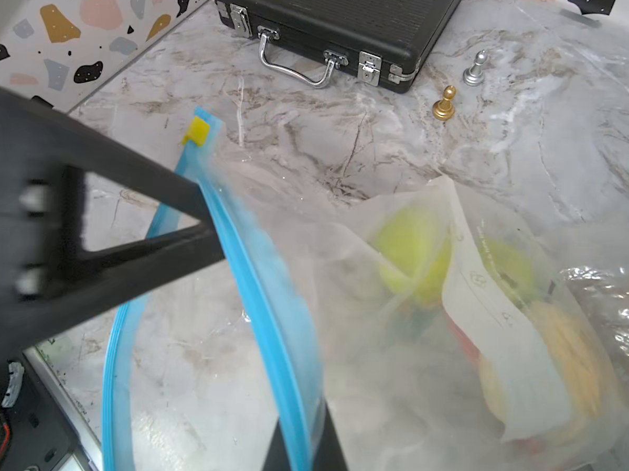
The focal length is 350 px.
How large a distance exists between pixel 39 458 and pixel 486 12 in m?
0.69

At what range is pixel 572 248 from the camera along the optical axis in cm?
35.3

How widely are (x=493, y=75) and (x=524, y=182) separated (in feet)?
0.48

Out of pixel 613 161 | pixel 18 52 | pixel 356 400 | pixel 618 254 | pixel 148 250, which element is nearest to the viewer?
pixel 148 250

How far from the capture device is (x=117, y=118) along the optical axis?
1.480ft

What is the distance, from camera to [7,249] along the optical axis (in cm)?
8.3

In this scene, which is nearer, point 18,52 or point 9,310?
point 9,310

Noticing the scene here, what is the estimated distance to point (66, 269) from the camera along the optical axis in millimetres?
95

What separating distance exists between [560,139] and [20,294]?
0.48m

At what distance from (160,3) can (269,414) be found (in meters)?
0.60

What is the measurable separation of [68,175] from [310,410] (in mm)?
83

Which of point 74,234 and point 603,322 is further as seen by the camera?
point 603,322

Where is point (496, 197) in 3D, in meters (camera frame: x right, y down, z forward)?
(0.192, -0.039, 0.377)

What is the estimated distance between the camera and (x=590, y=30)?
455mm

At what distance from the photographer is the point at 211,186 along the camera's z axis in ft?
0.37

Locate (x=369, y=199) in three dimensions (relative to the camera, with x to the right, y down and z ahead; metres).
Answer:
(0.059, -0.037, 0.382)

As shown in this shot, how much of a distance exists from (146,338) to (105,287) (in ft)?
0.91

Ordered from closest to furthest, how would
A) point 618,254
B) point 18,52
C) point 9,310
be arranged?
point 9,310, point 618,254, point 18,52

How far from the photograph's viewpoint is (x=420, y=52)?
0.38m

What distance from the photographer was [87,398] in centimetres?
33.0

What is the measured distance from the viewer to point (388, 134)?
1.361ft

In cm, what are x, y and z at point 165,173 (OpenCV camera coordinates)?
(-4.5, -1.8, 10.4)
